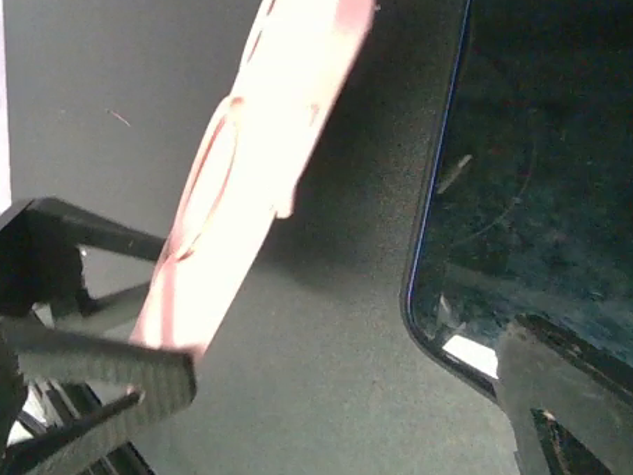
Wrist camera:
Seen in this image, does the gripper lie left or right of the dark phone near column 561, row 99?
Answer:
left
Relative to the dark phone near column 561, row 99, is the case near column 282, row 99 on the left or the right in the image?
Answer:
left
